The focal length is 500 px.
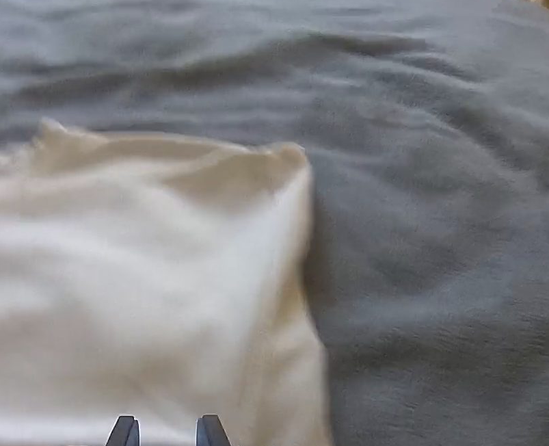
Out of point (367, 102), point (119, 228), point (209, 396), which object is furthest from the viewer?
point (367, 102)

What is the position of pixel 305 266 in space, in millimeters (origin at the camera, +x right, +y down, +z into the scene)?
(16, 22, 264)

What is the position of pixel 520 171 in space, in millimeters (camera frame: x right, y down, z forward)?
(184, -44, 348)

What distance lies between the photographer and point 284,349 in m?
0.201

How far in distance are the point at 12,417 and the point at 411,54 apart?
0.455 metres

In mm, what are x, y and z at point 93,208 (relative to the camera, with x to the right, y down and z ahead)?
(-101, -10, 276)

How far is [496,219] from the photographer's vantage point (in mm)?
304

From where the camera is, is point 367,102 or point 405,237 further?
point 367,102

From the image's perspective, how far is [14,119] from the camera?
36.4 cm

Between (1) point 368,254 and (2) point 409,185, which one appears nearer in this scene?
(1) point 368,254

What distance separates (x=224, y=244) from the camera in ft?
0.822

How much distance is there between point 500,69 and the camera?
0.478 metres

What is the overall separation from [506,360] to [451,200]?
11.6cm

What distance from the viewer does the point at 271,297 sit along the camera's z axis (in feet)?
0.711

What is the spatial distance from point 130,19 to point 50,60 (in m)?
0.118

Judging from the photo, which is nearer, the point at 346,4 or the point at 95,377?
the point at 95,377

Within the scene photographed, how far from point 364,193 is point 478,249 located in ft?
0.253

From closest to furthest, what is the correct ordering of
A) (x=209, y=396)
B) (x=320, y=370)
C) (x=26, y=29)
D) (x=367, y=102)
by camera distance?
1. (x=209, y=396)
2. (x=320, y=370)
3. (x=367, y=102)
4. (x=26, y=29)

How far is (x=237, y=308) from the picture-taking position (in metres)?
0.210

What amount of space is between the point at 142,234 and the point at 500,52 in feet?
1.522

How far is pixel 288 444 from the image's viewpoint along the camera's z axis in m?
0.174

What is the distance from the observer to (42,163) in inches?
12.17

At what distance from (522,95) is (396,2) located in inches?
8.99
